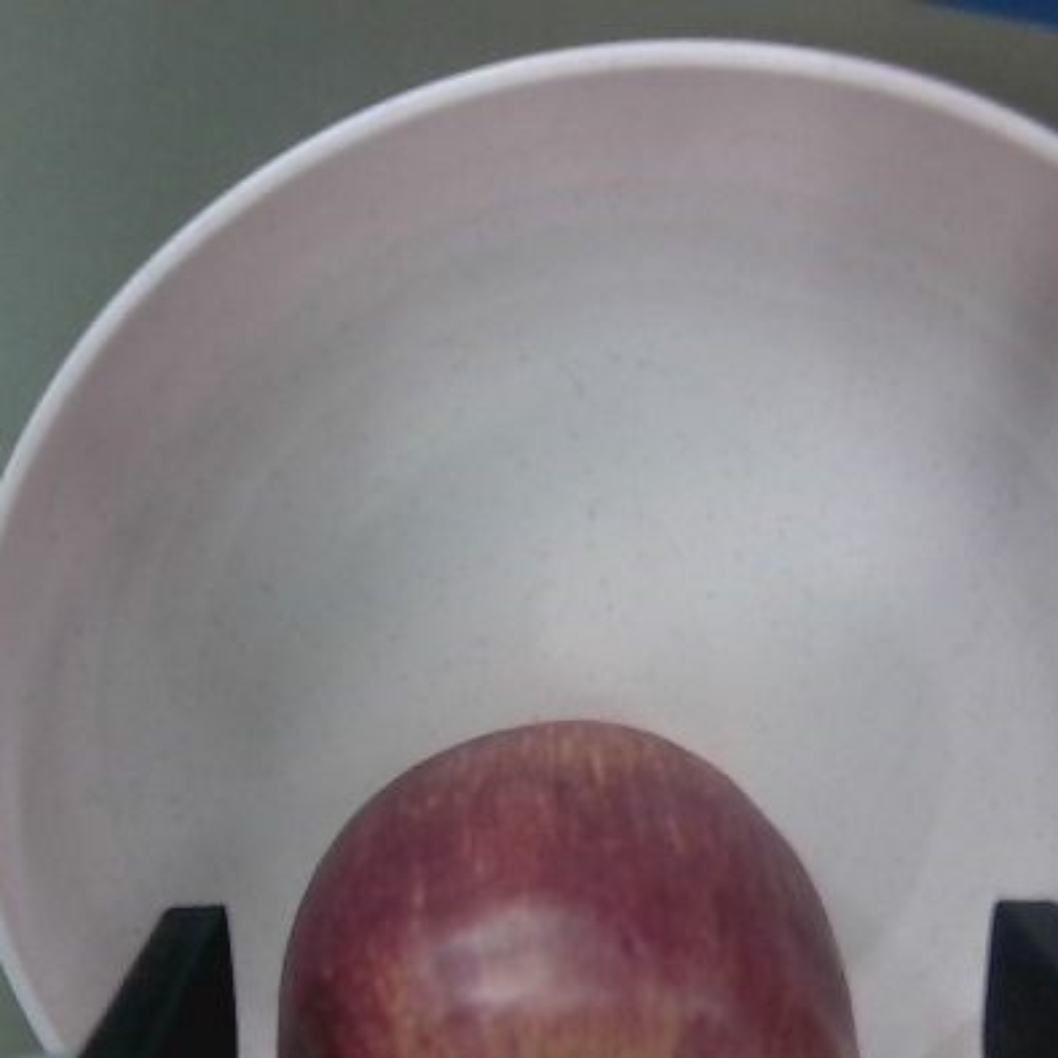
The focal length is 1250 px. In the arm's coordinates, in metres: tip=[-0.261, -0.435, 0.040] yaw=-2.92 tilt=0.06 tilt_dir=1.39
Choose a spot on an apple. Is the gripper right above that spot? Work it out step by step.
Apple: pixel (566, 1032)
Where the gripper would land: (604, 942)
Gap right in the image ~ -0.004 m
Gap up in the image ~ 0.004 m
Image right, in the arm's axes = (cos(yaw), sin(yaw)) = (cos(-2.92), sin(-2.92)) = (-0.976, -0.220)
Image up, in the arm's axes = (-sin(yaw), cos(yaw)) = (0.220, -0.976)
Move = gap right * image right + gap up * image up = -0.004 * (-0.976, -0.220) + 0.004 * (0.220, -0.976) = (0.005, -0.003) m
Target = tip + move = (-0.261, -0.435) + (0.005, -0.003) = (-0.256, -0.438) m
Length of the move = sqrt(0.005**2 + (-0.003)**2) = 0.006 m
Lined up (within 0.02 m)? 0.006 < 0.02, so yes
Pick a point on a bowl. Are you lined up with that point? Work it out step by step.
Bowl: pixel (751, 403)
Where the gripper would land: (604, 942)
Gap right in the image ~ 0.023 m
Gap up in the image ~ 0.065 m
Image right, in the arm's axes = (cos(yaw), sin(yaw)) = (cos(-2.92), sin(-2.92)) = (-0.976, -0.220)
Image up, in the arm's axes = (-sin(yaw), cos(yaw)) = (0.220, -0.976)
Move = gap right * image right + gap up * image up = 0.023 * (-0.976, -0.220) + 0.065 * (0.220, -0.976) = (-0.008, -0.068) m
Target = tip + move = (-0.261, -0.435) + (-0.008, -0.068) = (-0.269, -0.503) m
Length of the move = sqrt((-0.008)**2 + (-0.068)**2) = 0.068 m
Lined up (within 0.02 m)? 0.068 >= 0.02, so no
